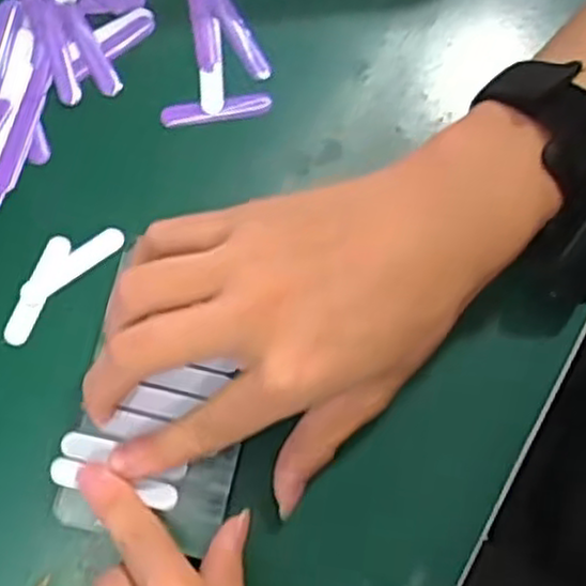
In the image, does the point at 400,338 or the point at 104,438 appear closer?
the point at 400,338

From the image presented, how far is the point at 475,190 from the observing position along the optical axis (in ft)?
0.958

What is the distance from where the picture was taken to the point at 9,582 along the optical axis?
1.015ft

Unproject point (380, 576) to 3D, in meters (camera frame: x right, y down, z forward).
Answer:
(0.035, 0.114, 0.320)

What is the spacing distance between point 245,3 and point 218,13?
0.047ft

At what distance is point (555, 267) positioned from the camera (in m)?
0.337

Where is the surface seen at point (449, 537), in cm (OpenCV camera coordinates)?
(6.3, 10.0, 32.8)

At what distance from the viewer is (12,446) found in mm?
324

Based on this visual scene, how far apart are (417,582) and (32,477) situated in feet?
0.539

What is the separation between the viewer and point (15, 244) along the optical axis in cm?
34.6

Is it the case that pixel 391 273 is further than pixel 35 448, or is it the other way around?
pixel 35 448

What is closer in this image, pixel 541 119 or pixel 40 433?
pixel 541 119

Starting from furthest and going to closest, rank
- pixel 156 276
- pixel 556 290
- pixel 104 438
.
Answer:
pixel 556 290
pixel 104 438
pixel 156 276

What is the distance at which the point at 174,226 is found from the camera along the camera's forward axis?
29.6cm

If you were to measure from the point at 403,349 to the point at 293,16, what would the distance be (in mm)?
188

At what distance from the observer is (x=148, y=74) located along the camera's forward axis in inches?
14.63

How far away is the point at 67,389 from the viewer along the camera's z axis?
332 mm

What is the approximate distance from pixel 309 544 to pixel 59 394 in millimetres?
122

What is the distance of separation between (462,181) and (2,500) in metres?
0.224

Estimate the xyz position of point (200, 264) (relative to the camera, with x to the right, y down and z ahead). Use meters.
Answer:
(-0.034, -0.010, 0.282)

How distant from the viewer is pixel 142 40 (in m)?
0.372

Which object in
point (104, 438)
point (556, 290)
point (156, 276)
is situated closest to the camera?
point (156, 276)

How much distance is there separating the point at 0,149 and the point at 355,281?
0.613 ft
